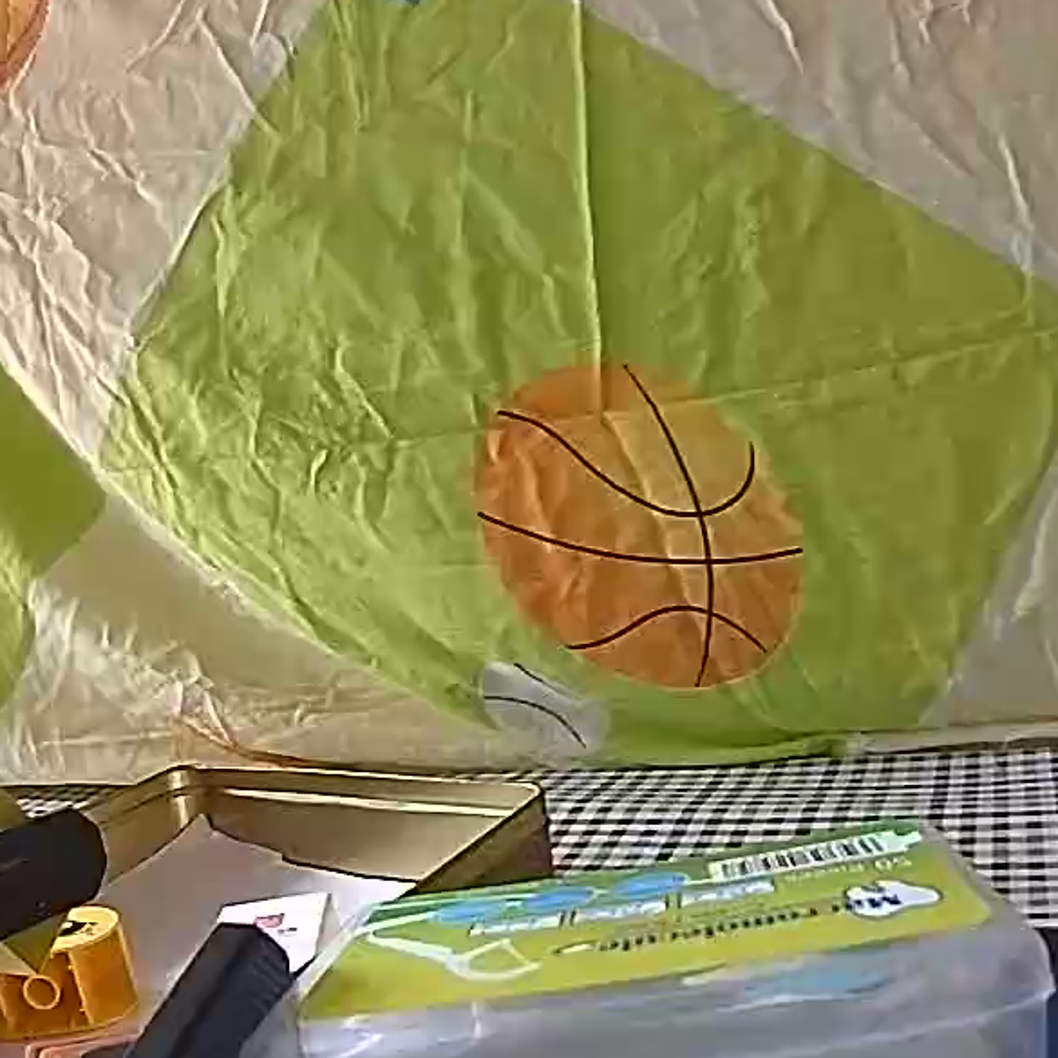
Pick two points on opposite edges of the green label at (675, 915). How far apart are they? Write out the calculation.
Physical size ≈ 6.9 cm
Opposite edges: (322, 973), (966, 869)
Apparent size = √((966 − 322)² + (973 − 869)²) = 652 px
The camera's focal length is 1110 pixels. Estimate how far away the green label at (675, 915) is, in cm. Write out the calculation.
Distance = focal length × physical size ÷ apparent size = 1110 × 6.9 ÷ 652 = 11.7 cm
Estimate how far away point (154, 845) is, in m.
0.457
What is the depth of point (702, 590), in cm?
52.5
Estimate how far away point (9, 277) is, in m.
0.554
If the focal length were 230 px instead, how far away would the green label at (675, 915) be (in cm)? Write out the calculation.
Distance = focal length × physical size ÷ apparent size = 230 × 6.9 ÷ 652 = 2.4 cm
